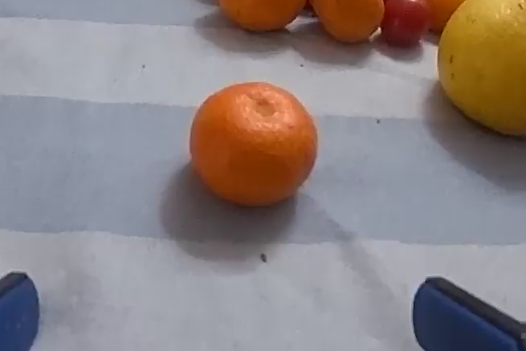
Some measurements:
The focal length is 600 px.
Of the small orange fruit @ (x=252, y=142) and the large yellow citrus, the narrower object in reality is the small orange fruit.
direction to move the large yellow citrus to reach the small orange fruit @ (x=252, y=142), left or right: left
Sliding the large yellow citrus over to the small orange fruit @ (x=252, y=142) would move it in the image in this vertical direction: down.
